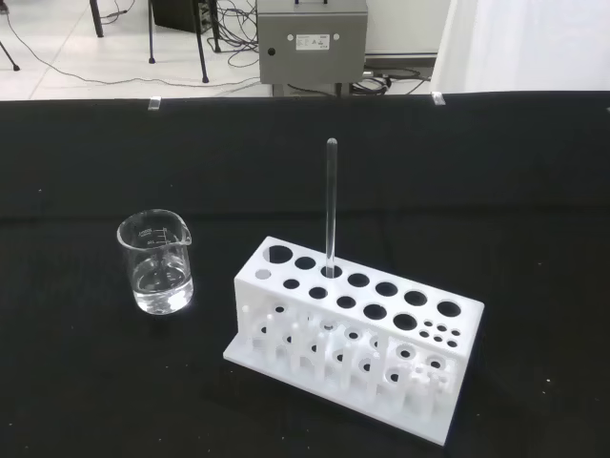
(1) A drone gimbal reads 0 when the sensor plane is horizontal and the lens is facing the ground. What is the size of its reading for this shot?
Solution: About 51°
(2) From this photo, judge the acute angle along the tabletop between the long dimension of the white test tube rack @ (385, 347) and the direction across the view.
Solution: About 25°
